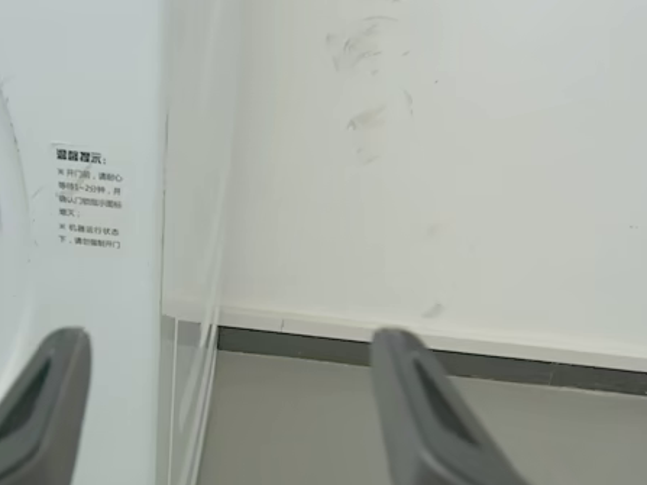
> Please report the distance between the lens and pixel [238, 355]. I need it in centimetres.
That's 107.9 cm.
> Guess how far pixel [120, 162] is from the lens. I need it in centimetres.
About 31.6 cm from the camera.
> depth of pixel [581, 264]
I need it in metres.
Its depth is about 1.040 m.
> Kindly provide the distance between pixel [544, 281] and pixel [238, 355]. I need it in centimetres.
Close to 45.1 cm.
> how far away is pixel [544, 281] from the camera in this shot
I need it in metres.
It's roughly 1.048 m from the lens.
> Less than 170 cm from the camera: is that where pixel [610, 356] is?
Yes.
